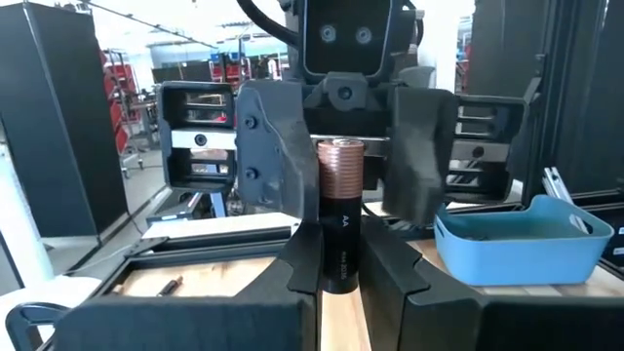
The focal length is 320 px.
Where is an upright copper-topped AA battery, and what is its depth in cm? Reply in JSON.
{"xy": [340, 219], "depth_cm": 9.1}
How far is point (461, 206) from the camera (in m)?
0.64
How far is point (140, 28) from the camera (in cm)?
417.8
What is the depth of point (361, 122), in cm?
16.5
